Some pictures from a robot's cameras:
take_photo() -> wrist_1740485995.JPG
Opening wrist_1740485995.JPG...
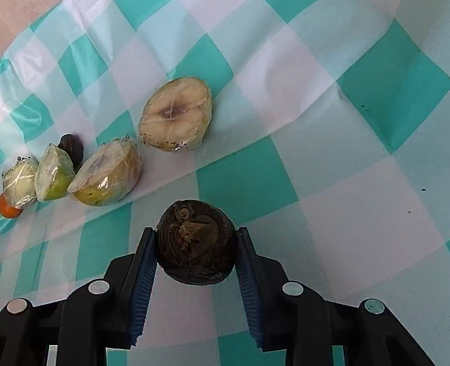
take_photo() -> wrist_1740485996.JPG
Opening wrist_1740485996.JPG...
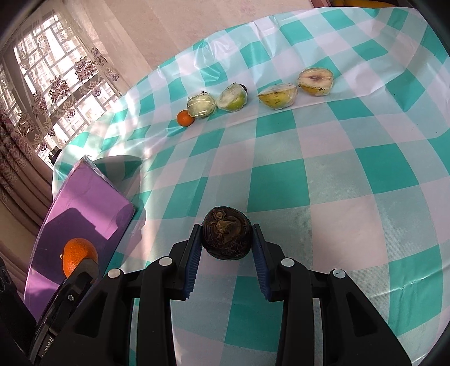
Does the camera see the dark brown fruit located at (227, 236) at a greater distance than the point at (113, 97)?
No.
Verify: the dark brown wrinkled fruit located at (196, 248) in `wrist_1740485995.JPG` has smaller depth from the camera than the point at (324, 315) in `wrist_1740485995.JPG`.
No.
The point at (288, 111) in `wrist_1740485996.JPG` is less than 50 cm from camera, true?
Yes.
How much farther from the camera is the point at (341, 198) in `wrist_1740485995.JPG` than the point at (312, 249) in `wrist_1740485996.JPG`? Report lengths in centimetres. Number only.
2.4
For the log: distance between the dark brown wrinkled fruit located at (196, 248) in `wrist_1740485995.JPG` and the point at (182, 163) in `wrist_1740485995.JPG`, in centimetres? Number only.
10.3
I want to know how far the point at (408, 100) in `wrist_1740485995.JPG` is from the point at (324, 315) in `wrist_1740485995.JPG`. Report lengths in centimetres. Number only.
10.5
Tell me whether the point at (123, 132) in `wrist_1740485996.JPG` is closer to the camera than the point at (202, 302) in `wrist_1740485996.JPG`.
No.
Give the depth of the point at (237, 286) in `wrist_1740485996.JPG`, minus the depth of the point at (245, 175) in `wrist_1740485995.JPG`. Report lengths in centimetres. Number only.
-5.3
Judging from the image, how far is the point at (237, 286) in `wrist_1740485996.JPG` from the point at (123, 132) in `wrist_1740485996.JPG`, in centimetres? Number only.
48.6
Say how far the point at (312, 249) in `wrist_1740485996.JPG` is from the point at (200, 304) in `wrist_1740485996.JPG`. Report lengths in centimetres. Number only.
9.7
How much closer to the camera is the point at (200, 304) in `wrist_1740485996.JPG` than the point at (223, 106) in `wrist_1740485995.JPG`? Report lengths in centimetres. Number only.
8.7
